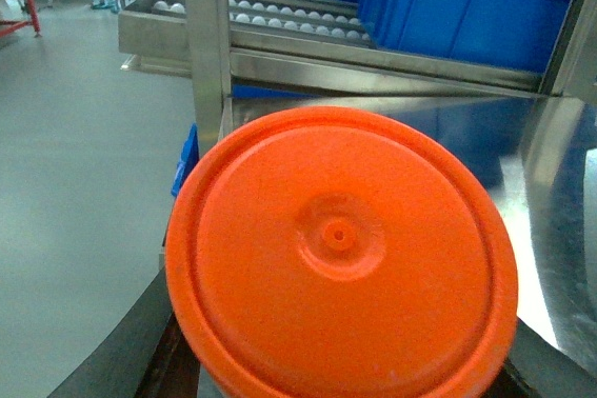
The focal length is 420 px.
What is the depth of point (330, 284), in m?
0.064
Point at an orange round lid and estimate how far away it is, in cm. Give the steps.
Position in the image: (340, 261)
Edge pixels: (166, 252), (512, 252)
Size in pixels = 512 - 166 = 346 px
Physical size ≈ 5.3 cm
Depth = focal length · physical size / size in pixels = 420 · 5.3 / 346 = 6.4 cm
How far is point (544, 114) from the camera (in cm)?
68.9
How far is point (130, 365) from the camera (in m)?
0.062
